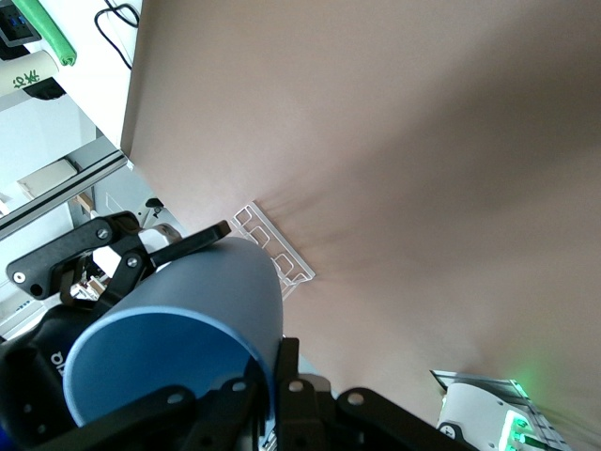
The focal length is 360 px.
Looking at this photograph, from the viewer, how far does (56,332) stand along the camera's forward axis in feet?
0.70

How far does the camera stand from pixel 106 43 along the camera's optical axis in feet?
2.72

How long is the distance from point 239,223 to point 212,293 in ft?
2.75

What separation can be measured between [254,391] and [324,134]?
509 mm

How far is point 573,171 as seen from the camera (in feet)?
1.27

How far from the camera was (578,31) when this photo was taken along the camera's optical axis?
31.4 cm

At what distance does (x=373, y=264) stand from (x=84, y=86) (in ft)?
3.21

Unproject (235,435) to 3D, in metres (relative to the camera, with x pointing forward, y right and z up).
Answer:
(0.089, -0.017, -0.052)

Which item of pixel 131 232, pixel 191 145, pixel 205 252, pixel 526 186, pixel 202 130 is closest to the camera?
pixel 205 252

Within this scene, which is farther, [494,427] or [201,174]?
[201,174]

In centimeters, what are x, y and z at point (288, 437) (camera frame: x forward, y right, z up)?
(8.8, -0.3, -5.1)

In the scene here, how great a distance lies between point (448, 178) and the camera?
1.605 ft

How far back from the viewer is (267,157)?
0.71 meters

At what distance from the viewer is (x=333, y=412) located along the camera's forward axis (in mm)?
110

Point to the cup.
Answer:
(188, 319)

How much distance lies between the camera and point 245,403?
0.11m

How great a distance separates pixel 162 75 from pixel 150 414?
80.4 cm

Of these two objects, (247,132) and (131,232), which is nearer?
(131,232)
